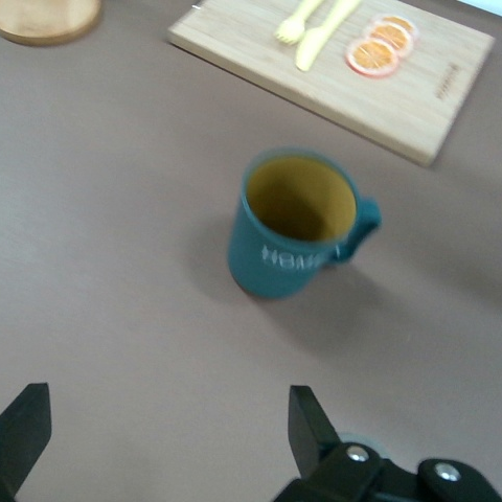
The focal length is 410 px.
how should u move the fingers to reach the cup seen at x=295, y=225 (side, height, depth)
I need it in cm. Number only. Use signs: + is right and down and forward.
(+9.6, -7.2, +18.9)

